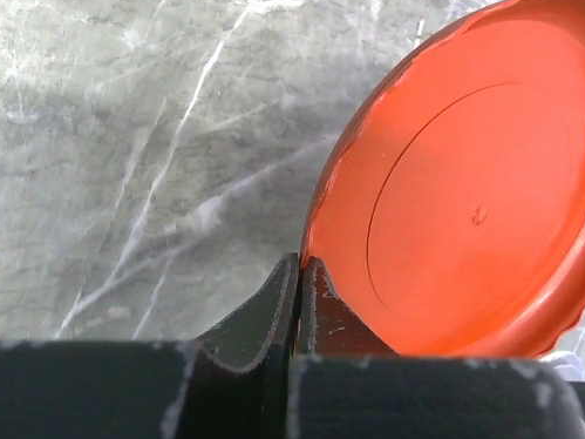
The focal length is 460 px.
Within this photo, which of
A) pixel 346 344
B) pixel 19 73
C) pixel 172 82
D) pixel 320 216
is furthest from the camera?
pixel 172 82

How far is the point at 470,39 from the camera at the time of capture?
0.14 m

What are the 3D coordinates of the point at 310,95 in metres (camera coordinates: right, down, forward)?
(0.009, -0.062, 0.230)

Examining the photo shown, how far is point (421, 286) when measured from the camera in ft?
0.60

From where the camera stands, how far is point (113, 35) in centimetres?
17.5

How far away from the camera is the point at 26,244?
0.17 m

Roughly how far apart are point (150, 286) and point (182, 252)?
2.0cm

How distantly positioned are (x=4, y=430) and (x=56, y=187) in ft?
0.53

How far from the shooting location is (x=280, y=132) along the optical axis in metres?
0.23

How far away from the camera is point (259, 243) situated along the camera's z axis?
231 millimetres

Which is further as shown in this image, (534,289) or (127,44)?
(534,289)

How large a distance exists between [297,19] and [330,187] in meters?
0.12

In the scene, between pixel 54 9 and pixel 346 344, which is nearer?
pixel 346 344

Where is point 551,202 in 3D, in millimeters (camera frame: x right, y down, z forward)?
(117, -8, 198)

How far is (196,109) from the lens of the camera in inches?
7.83

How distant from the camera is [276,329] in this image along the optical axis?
0.286 ft

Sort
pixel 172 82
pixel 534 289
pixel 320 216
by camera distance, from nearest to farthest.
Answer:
1. pixel 320 216
2. pixel 172 82
3. pixel 534 289

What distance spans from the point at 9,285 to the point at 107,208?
4.3cm

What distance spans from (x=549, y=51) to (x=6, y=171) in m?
0.20

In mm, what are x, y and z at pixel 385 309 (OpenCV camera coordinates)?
(36, 35, 178)

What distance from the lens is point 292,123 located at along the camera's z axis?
0.747 feet

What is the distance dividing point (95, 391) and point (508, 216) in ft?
0.62

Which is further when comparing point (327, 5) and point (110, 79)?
point (327, 5)
